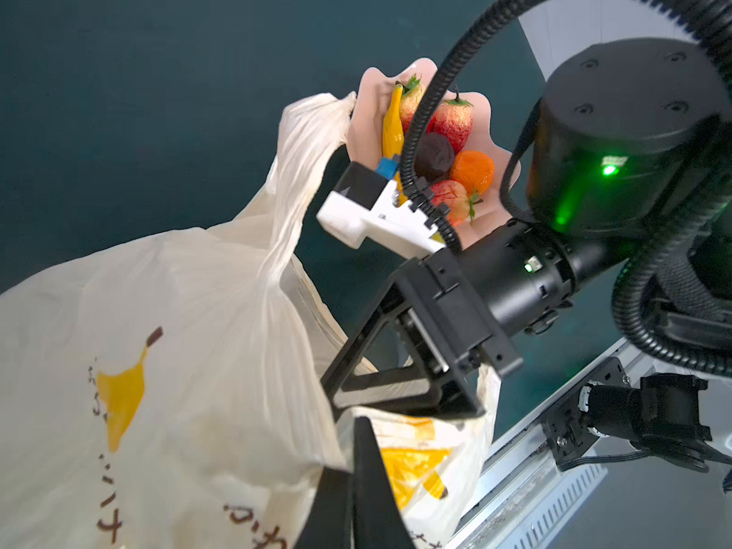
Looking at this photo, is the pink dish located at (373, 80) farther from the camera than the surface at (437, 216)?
Yes.
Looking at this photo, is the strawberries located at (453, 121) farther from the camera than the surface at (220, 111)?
Yes.
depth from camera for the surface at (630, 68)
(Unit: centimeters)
12.6cm.
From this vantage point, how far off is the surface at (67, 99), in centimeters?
27.0cm.
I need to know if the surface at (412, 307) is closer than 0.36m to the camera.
Yes.
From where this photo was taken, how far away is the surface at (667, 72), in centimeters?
12.1cm.
